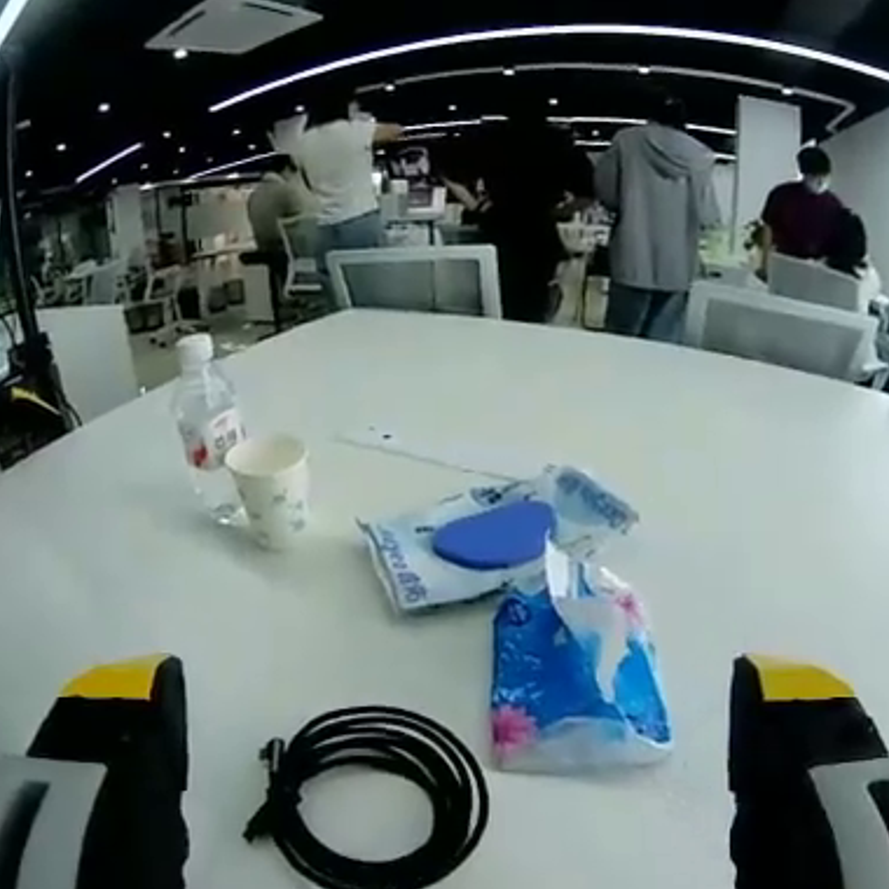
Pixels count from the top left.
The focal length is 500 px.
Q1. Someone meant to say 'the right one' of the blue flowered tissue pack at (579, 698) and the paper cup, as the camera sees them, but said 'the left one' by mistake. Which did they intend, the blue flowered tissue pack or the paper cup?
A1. the blue flowered tissue pack

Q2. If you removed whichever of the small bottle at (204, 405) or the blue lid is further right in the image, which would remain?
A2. the small bottle

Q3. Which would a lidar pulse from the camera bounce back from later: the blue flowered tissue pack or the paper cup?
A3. the paper cup

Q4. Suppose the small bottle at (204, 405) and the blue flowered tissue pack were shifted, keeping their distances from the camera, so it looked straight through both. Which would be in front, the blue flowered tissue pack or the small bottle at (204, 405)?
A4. the blue flowered tissue pack

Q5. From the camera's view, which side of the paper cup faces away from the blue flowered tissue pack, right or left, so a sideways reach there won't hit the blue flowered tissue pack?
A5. left

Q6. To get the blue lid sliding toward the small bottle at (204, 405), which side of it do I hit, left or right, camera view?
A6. right

